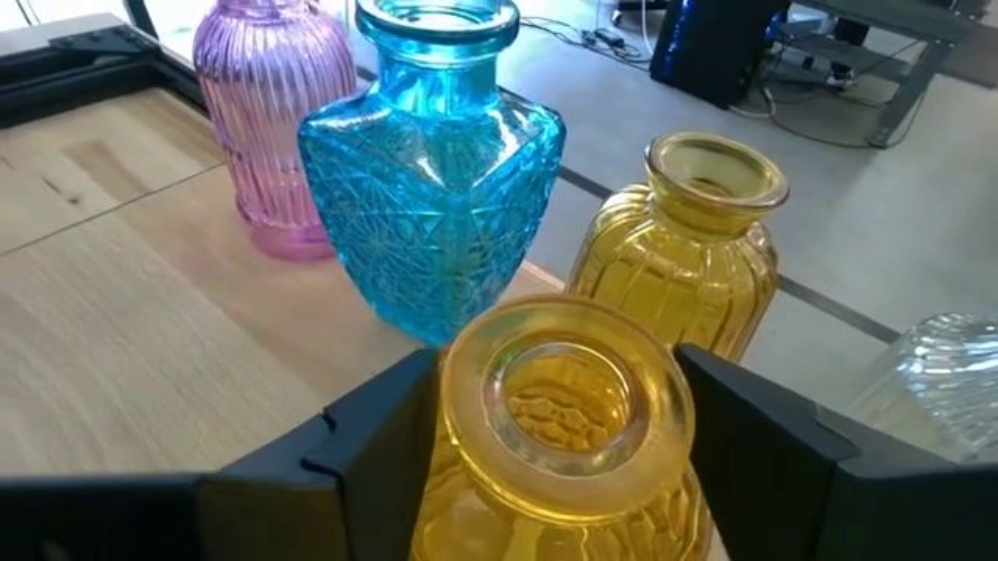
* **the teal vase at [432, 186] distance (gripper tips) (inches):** 2.6
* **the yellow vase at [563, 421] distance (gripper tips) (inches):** 0.7
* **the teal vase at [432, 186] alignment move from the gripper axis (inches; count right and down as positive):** -1.3, -1.2
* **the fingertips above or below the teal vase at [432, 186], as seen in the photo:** below
